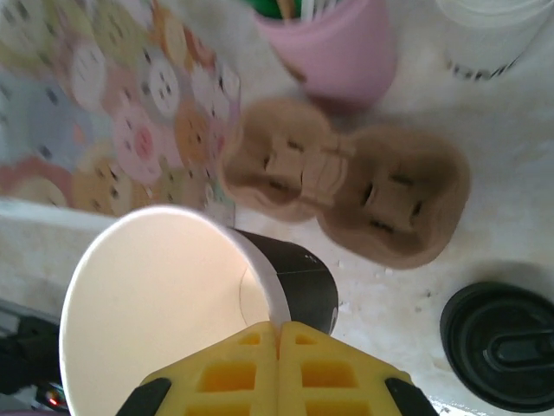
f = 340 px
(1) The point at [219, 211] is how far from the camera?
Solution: about 38.1 centimetres
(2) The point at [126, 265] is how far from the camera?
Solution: about 13.5 centimetres
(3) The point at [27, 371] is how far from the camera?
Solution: about 40.7 centimetres
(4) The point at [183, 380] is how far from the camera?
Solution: about 6.3 centimetres
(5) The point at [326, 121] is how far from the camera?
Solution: about 29.3 centimetres
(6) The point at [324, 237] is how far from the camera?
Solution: about 36.4 centimetres
